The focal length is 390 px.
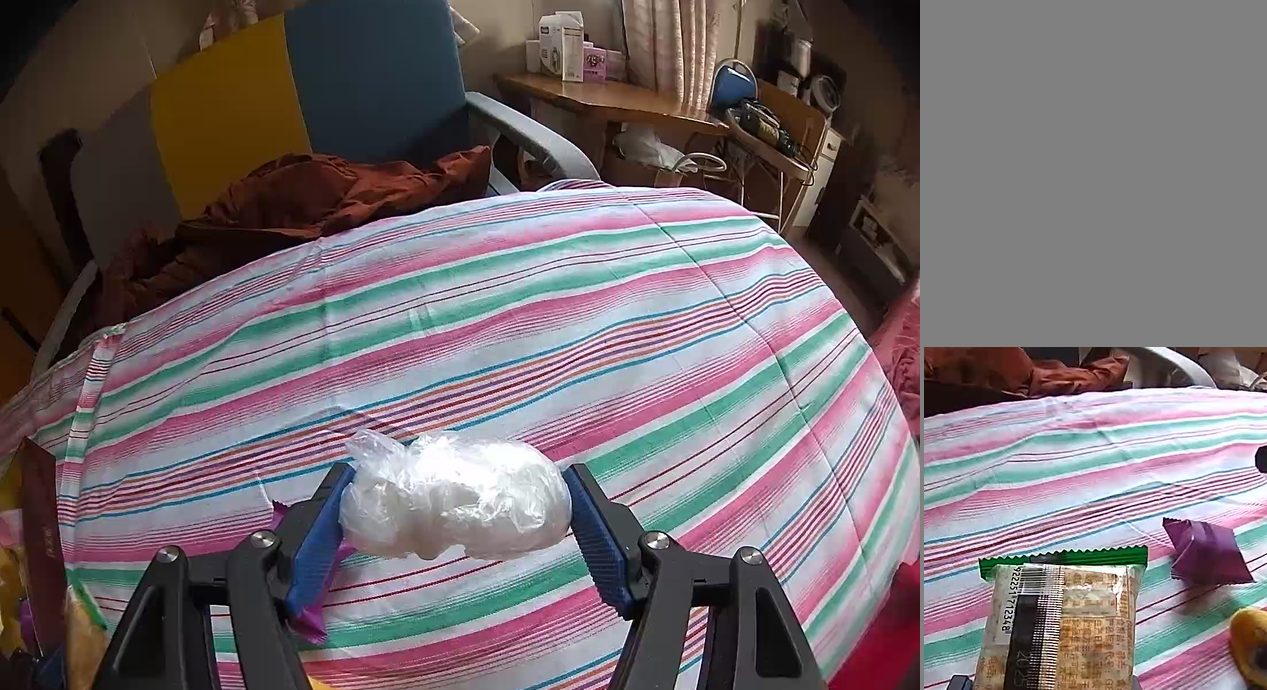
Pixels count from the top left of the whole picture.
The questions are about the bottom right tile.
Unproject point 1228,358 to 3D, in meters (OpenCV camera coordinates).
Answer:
(0.409, -0.490, 1.058)

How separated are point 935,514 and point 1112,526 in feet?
0.425

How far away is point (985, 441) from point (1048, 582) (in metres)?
0.270

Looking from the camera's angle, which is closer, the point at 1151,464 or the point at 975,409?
the point at 1151,464

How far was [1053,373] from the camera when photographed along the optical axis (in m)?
0.564

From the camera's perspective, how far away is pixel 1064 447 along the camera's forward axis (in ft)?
1.193

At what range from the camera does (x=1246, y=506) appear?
331 millimetres

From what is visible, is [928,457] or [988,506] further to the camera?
[928,457]

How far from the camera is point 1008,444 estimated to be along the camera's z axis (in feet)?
1.168

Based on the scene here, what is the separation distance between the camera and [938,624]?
0.639 ft

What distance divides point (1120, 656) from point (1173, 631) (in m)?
0.124

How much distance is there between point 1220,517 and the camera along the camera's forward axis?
313 mm

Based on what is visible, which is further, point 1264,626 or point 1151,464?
point 1151,464

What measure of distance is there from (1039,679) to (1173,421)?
400 millimetres

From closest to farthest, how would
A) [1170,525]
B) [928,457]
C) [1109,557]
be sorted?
1. [1109,557]
2. [1170,525]
3. [928,457]

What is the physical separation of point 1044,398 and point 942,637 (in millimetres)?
343

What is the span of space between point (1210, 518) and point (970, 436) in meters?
0.235

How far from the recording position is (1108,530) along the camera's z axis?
278 mm

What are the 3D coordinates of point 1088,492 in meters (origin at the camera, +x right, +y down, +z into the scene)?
(-0.005, -0.020, 0.311)

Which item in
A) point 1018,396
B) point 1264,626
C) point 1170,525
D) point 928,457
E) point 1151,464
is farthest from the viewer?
point 1018,396

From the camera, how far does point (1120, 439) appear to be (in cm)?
39.1

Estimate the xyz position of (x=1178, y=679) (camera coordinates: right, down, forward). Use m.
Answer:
(0.045, 0.082, 0.187)

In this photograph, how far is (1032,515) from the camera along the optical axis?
0.916 feet
